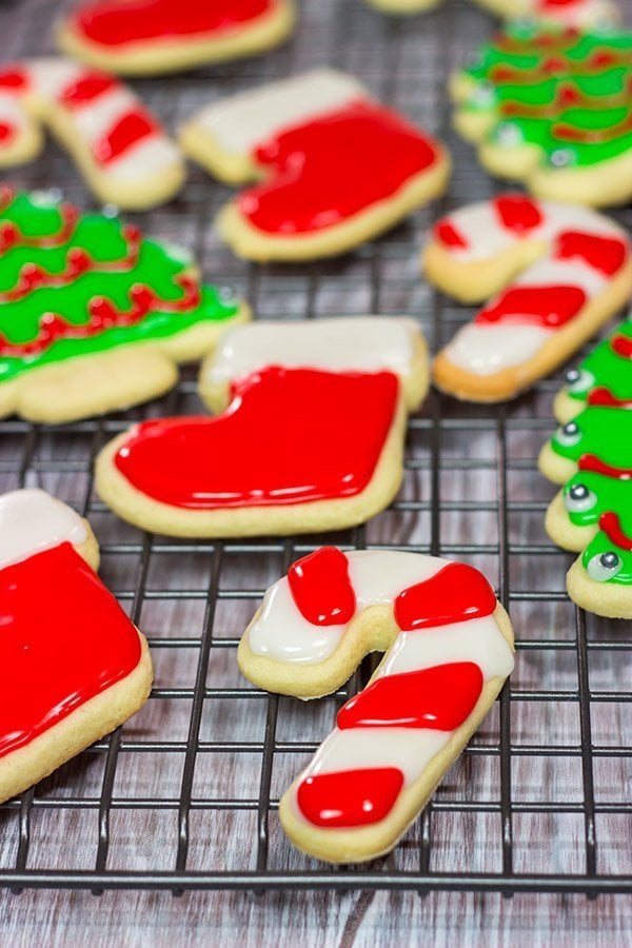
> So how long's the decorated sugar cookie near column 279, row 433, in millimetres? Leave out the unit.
80
